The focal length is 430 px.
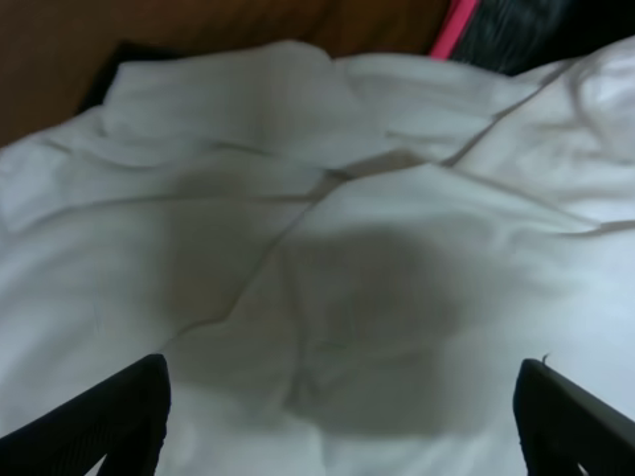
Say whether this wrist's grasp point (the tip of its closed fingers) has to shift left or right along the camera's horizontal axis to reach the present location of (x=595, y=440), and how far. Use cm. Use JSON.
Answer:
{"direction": "right", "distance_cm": 3.9}

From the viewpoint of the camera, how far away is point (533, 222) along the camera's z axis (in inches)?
5.54

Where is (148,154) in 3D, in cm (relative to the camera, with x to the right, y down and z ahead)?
(-6.6, -3.3, 17.1)

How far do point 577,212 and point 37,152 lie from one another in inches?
8.25

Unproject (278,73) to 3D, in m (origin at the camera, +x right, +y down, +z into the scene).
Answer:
(-0.015, -0.065, 0.169)

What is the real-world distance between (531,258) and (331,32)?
0.505 feet

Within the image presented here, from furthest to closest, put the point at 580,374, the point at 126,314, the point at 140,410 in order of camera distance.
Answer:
the point at 126,314, the point at 580,374, the point at 140,410

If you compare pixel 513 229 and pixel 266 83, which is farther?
pixel 266 83

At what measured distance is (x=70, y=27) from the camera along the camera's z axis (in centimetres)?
25.0

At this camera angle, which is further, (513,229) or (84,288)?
(84,288)

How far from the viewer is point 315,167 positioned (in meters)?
0.166

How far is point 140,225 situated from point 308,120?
0.075 meters

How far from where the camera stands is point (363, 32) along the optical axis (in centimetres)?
21.7

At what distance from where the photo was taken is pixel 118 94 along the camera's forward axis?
16.9cm

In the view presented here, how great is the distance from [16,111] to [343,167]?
7.59 inches

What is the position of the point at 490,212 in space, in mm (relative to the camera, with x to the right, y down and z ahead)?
(59, -9, 143)

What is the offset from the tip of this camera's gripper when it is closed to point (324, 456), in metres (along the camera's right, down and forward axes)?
(-0.003, 0.042, 0.054)

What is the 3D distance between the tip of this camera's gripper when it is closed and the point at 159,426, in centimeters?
4.0

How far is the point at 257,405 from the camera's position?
0.152m

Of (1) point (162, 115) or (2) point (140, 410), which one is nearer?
(2) point (140, 410)

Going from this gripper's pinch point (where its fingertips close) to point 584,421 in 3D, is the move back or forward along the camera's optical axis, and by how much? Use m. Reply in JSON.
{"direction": "back", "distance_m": 0.026}

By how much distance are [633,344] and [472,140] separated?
89mm

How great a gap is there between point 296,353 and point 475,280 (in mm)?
67

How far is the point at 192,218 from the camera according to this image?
164 mm

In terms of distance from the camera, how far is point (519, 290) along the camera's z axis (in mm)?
138

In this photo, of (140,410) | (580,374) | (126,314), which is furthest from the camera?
(126,314)

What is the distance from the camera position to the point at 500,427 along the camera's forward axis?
0.140 m
